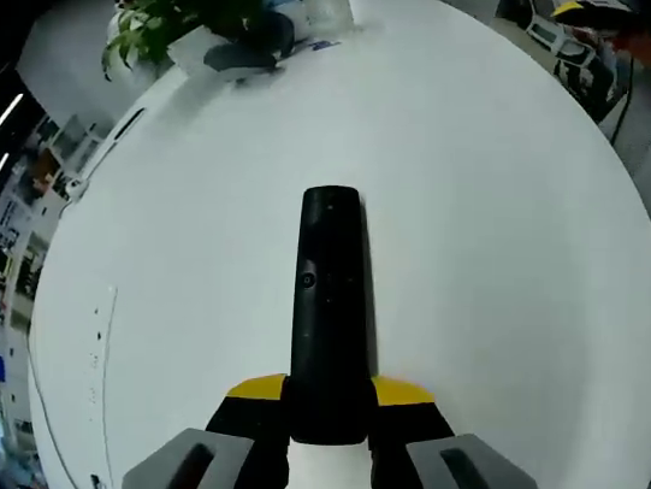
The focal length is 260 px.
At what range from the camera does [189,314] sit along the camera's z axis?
0.576 feet

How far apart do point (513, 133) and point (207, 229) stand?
0.986 ft

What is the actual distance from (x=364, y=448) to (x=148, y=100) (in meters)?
0.893

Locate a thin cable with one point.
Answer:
(51, 426)

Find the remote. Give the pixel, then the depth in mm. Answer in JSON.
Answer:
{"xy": [329, 313], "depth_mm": 120}

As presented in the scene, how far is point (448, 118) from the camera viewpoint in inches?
7.93

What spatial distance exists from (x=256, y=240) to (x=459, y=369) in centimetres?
16.4

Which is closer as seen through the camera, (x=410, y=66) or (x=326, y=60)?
(x=410, y=66)

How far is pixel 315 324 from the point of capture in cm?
11.8

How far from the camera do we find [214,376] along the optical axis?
5.86 inches

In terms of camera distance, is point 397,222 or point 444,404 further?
point 397,222

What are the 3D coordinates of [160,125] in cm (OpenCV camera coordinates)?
(-31.7, -22.8, 37.4)

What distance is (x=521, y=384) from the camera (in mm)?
99

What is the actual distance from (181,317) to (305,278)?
0.123 metres

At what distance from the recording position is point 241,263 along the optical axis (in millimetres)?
184

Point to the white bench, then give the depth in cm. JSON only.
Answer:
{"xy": [512, 217], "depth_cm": 14.6}

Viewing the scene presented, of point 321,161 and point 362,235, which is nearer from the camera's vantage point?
point 362,235

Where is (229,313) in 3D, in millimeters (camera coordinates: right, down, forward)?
(-69, 49, 168)

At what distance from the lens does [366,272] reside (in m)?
0.157

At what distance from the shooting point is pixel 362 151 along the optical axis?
0.204 meters
